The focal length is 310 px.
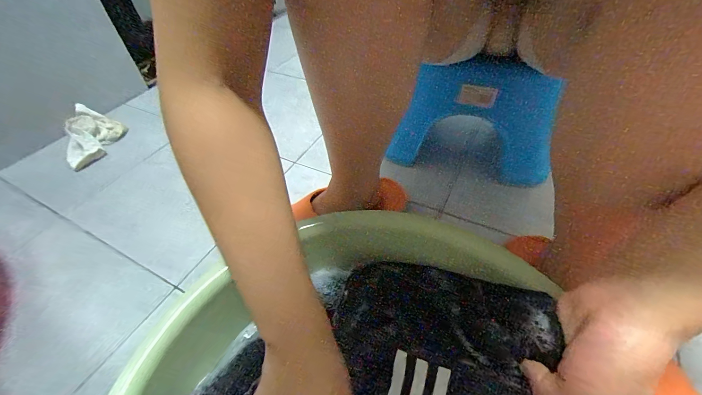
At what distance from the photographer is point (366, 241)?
0.331 metres

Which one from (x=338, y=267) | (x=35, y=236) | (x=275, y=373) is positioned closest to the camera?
(x=275, y=373)

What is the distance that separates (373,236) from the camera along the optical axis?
0.332m

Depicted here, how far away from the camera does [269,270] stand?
0.242 meters

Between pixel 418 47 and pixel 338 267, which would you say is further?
pixel 418 47

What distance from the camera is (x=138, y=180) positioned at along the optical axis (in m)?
0.714

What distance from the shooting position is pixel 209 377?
0.945ft

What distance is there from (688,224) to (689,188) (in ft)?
0.080

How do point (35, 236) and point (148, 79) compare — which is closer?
point (35, 236)

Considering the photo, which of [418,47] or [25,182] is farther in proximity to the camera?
[25,182]

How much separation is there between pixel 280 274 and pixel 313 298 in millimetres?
33

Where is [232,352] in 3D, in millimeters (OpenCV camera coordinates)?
(-117, 153, 307)

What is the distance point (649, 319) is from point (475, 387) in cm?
13.2

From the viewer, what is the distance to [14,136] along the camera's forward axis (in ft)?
2.078

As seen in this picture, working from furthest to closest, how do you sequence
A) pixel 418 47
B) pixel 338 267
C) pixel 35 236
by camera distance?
pixel 35 236 > pixel 418 47 > pixel 338 267

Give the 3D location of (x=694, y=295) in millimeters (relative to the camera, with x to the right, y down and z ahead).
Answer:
(200, 57, 182)

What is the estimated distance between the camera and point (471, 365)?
0.259 meters

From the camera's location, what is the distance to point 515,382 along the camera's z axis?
0.235 metres

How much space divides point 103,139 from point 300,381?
72.5 cm

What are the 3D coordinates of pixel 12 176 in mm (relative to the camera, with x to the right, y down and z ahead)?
(-793, -48, 727)

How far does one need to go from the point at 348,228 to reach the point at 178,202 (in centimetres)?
65.1

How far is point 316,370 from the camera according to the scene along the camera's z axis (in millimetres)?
252

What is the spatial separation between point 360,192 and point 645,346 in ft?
1.056
